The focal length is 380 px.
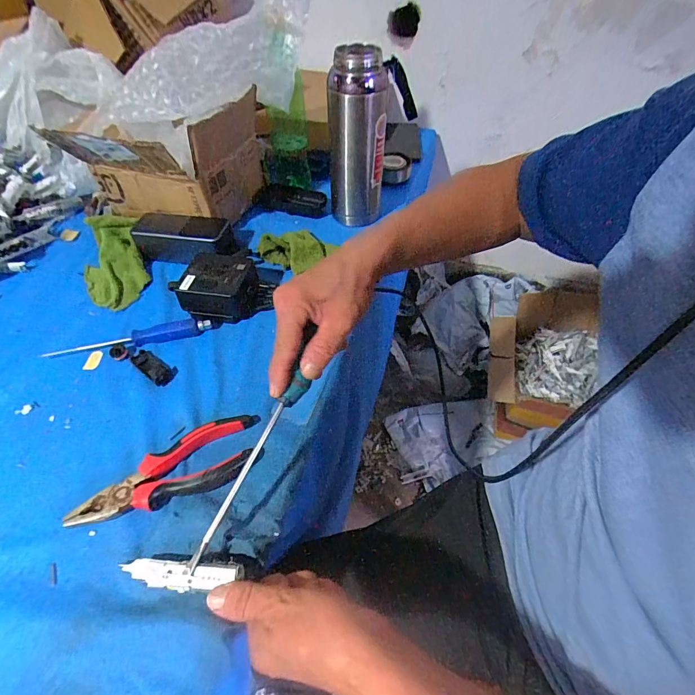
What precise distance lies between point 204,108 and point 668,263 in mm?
531

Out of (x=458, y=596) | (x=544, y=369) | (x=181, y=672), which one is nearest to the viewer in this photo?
(x=181, y=672)

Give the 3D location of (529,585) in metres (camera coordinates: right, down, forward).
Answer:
(0.163, 0.213, 0.338)

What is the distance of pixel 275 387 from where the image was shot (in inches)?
12.12

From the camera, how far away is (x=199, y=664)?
265mm

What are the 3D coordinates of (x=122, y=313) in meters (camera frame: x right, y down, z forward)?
(-0.285, -0.042, 0.478)

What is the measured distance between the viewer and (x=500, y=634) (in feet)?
1.208

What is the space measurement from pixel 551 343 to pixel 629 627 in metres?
0.841

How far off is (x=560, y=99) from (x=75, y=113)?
2.857 feet

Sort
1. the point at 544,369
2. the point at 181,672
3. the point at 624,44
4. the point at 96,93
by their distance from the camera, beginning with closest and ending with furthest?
the point at 181,672 < the point at 96,93 < the point at 624,44 < the point at 544,369

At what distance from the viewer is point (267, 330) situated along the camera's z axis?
0.460 metres

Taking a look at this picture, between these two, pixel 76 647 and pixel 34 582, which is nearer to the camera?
pixel 76 647

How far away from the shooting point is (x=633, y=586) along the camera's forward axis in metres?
0.270

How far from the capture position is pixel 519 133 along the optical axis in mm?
776

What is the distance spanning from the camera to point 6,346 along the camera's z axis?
0.451 metres

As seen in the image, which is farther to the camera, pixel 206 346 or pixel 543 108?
pixel 543 108

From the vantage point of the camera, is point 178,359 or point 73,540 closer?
point 73,540

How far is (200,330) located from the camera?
452 millimetres

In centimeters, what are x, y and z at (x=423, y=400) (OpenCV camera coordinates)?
(21.4, 15.0, 106.5)

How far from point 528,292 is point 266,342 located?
2.778 feet

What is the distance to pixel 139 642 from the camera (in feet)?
0.883

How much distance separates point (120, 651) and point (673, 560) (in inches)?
14.78

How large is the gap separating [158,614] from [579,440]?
0.358 m
